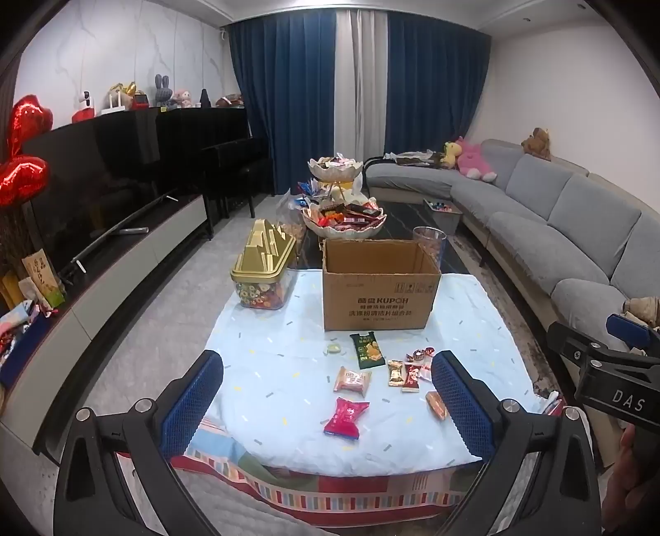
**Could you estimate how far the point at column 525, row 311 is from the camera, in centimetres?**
I'd estimate 109.6 centimetres.

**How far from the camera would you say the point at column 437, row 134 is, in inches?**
The depth is 93.4 inches.

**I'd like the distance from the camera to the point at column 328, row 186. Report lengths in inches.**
Its depth is about 47.7 inches.

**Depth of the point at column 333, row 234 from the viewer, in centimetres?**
Somewhere near 74.8 centimetres.

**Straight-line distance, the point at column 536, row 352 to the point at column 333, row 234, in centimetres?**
approx 112.4 centimetres

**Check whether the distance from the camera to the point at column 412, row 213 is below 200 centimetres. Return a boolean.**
True

